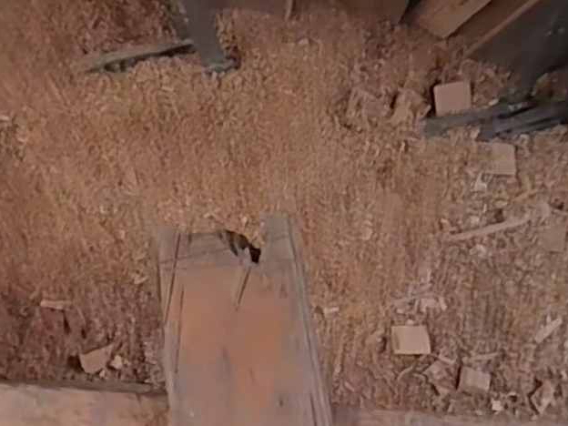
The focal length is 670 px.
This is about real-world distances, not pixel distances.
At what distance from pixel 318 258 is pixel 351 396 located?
169mm

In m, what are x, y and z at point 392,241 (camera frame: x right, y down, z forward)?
(0.140, 0.037, 0.860)

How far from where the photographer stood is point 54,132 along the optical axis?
0.806m

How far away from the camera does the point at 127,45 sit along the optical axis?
2.743 ft

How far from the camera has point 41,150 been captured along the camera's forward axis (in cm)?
81.0

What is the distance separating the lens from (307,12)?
2.824 feet

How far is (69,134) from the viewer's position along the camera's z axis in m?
0.811

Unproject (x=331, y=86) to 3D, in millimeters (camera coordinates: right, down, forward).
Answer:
(61, -162, 853)

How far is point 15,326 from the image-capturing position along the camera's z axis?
79.2 centimetres

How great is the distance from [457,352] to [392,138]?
0.933ft

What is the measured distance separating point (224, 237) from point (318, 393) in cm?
15.7

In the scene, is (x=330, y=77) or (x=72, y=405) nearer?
(x=72, y=405)

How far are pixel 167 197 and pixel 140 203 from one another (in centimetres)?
3.4

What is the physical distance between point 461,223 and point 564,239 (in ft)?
0.458

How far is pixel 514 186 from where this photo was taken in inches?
34.94

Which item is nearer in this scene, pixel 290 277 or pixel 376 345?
pixel 290 277

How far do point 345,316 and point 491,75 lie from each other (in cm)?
38.1

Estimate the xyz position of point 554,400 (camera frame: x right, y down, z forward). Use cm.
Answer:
(34.1, 23.6, 84.0)

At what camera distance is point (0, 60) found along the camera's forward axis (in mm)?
776

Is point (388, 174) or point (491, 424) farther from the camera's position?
point (388, 174)

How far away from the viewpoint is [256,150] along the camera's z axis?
0.857 meters
